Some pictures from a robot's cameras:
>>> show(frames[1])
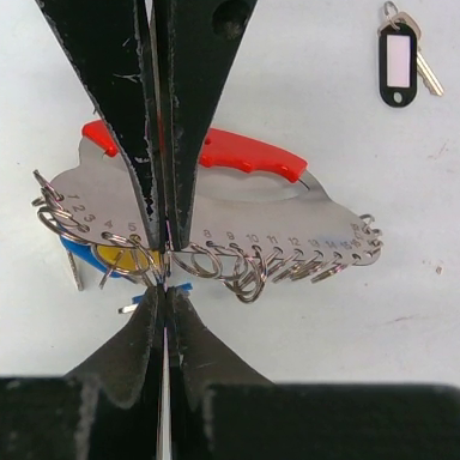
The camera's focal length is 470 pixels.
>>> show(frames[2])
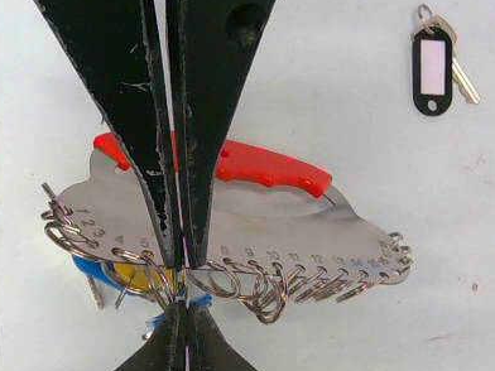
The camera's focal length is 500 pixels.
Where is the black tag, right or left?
right
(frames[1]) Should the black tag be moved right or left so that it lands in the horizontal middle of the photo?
left
